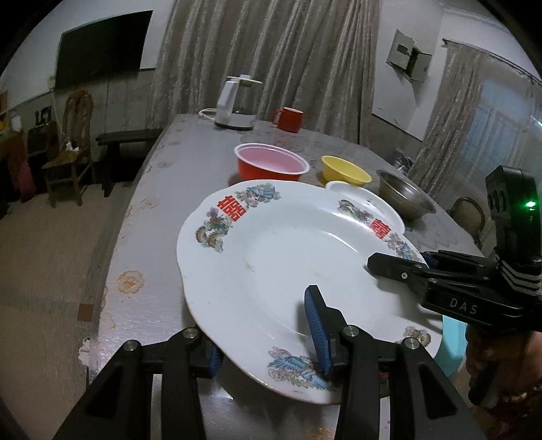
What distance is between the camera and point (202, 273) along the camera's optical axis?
10.2 cm

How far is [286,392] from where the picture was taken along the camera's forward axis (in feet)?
0.20

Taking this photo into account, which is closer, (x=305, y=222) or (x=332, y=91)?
(x=305, y=222)

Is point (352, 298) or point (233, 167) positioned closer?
point (352, 298)

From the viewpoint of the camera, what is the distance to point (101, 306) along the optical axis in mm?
125

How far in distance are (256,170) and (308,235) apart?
0.411 ft

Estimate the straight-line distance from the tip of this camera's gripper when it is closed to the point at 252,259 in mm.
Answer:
27

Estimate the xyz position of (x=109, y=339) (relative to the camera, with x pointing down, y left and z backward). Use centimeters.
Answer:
(7.8, 12.1, -10.9)

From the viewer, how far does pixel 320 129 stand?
1.81 meters

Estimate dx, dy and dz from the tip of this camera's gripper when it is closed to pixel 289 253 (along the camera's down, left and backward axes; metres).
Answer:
(-0.021, -0.016, -0.035)

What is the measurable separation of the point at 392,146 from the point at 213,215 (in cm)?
310.7

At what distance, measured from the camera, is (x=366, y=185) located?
0.48 metres

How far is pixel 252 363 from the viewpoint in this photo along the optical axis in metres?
0.07

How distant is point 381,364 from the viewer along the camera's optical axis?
6.4cm

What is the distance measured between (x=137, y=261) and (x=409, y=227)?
0.47 meters

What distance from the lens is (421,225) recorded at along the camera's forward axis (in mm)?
404

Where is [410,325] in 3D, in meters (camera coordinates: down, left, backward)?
(0.064, -0.102, -0.115)

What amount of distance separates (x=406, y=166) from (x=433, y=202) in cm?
215.5

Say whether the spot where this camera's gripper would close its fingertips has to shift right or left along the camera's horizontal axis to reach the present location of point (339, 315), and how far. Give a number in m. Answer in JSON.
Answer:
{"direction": "right", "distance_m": 0.035}

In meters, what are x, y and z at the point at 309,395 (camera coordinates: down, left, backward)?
(0.061, -0.015, -0.061)

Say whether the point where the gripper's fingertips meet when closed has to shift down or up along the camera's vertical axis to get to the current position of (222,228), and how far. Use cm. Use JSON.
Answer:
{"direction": "up", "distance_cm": 4.0}

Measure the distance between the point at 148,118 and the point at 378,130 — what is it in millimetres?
2617

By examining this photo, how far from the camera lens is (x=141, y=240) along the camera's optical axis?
0.620 ft

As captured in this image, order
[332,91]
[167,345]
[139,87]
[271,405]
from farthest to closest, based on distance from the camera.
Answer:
[332,91] > [139,87] > [271,405] > [167,345]

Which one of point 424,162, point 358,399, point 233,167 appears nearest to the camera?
point 358,399

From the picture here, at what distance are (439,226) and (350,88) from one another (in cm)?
173.3

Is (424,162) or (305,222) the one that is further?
(424,162)
